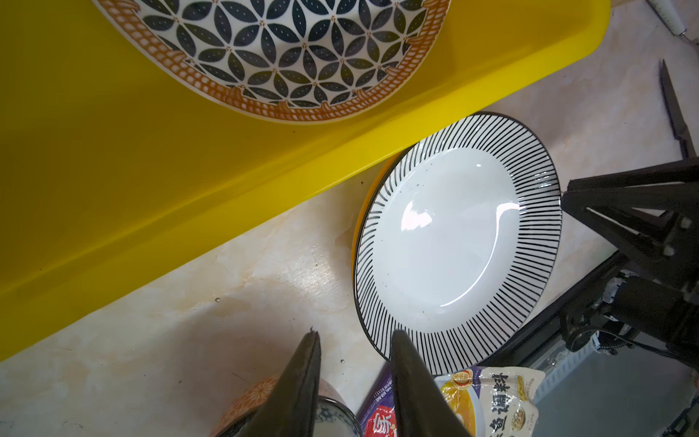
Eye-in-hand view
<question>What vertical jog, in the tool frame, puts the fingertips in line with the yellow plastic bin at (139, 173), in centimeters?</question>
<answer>up 3.9 cm</answer>
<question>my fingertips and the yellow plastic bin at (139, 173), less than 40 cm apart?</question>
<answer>yep</answer>
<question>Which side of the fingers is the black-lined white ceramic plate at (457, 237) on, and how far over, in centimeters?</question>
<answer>right 10.2 cm</answer>
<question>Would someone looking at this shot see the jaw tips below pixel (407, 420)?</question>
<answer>nope</answer>
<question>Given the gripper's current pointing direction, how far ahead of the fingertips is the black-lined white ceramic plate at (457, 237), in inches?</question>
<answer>5.3 in</answer>
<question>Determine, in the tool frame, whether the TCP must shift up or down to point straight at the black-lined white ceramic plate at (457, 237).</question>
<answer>down</answer>
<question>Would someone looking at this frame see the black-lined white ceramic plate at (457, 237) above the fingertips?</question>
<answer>yep</answer>
